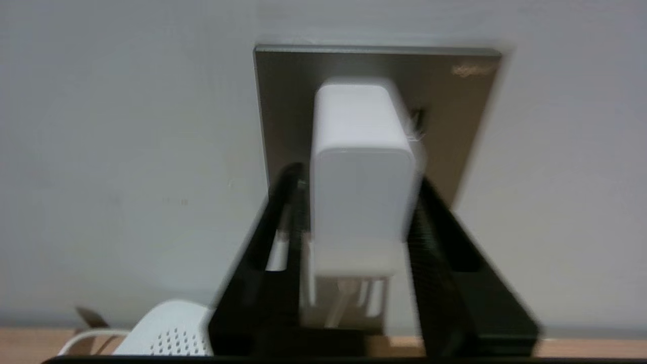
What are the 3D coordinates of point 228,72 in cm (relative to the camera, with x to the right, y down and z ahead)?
(-3.7, -4.4, 12.6)

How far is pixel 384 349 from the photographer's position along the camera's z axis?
0.727ft

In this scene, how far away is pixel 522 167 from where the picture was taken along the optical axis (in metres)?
0.158

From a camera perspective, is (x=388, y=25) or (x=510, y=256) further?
(x=510, y=256)

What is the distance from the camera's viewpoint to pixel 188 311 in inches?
8.06

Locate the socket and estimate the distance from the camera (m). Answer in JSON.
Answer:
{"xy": [455, 116], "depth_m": 0.129}

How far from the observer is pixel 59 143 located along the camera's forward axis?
0.141 m

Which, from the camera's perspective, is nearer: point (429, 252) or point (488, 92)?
point (429, 252)

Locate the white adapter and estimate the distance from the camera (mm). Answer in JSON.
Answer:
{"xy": [361, 177], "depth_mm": 95}

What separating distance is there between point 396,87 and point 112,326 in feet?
0.797

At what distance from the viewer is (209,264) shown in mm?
192

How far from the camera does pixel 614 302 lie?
0.737ft

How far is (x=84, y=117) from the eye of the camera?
0.442 ft

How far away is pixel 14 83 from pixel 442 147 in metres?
0.172

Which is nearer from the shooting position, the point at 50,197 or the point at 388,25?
the point at 388,25

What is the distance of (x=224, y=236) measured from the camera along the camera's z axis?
17.8 centimetres

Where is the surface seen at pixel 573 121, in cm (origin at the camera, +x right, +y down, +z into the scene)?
(11.1, -2.9, 14.4)

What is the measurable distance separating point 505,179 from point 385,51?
0.094m

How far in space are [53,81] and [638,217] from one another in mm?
292
